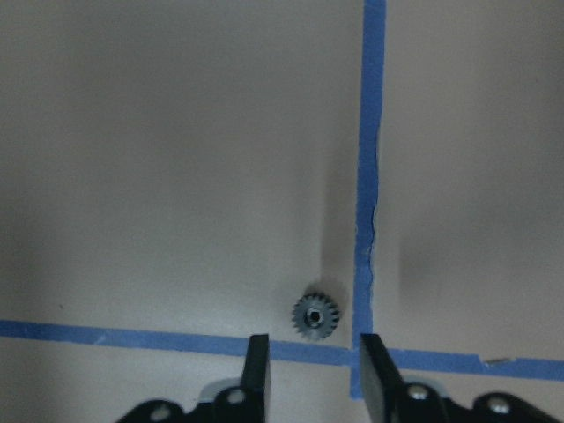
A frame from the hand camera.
- I need the approach-axis distance from the fingertips to the gear seen at 315,313. I need it in mm.
- 42 millimeters
- In the left-right direction, how far is the gear seen at 315,313 from the fingers in mm?
- 4 millimeters to the right
